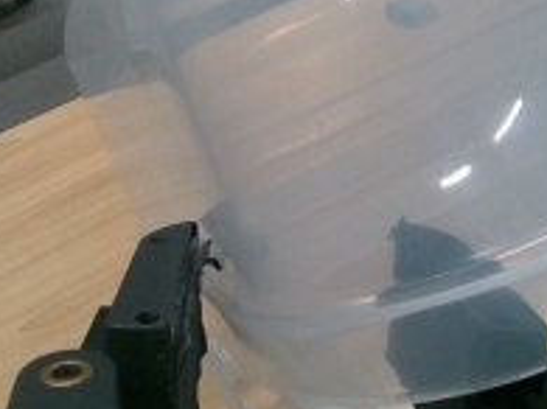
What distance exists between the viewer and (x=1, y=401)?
30.5 centimetres

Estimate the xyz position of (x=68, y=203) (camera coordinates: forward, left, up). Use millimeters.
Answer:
(400, 138, 1)

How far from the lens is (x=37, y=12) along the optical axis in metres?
1.696

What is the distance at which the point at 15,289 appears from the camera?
0.354 meters

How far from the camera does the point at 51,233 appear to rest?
38.3cm

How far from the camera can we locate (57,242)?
14.87 inches

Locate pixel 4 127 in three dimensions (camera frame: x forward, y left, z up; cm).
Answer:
(138.1, 62.7, 18.0)

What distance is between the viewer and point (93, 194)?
40.4cm

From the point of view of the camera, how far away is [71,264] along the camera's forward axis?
0.364m

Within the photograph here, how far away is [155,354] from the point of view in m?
0.074

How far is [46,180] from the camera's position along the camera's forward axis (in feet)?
1.367
